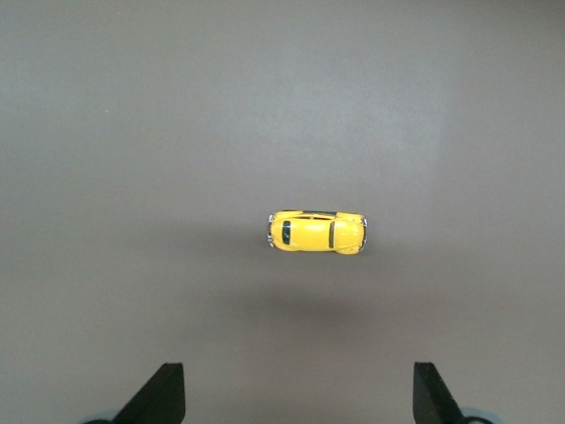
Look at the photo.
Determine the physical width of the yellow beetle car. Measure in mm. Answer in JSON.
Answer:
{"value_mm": 43}
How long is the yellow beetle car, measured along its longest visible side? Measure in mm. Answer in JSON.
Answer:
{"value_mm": 107}
